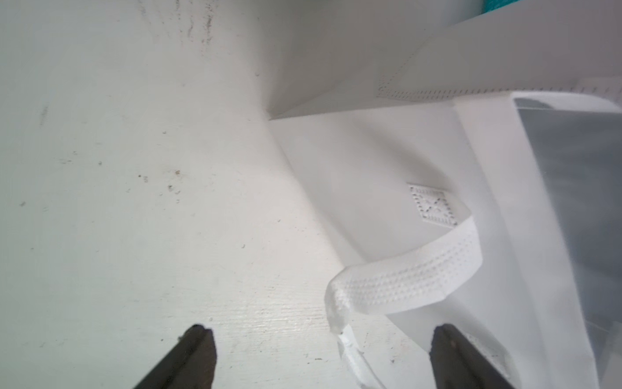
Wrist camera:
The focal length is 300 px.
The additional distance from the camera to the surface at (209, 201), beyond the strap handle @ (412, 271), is 0.19 m.
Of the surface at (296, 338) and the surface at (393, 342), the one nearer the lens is the surface at (296, 338).
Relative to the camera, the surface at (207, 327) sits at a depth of 0.33 m.
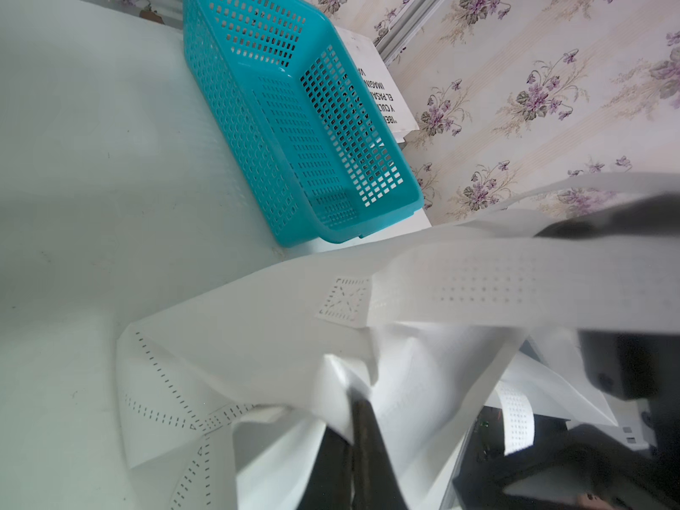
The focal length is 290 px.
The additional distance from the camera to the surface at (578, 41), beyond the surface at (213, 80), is 0.18 m.
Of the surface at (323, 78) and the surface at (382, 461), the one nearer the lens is the surface at (382, 461).
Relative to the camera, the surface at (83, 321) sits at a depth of 0.22 m.
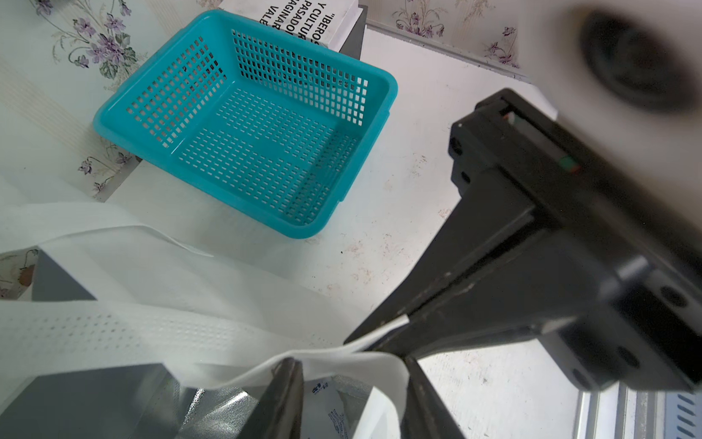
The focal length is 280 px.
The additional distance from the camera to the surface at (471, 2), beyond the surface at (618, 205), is 0.48 m.
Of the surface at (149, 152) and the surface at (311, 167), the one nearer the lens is the surface at (149, 152).
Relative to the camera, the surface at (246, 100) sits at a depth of 0.51 m.
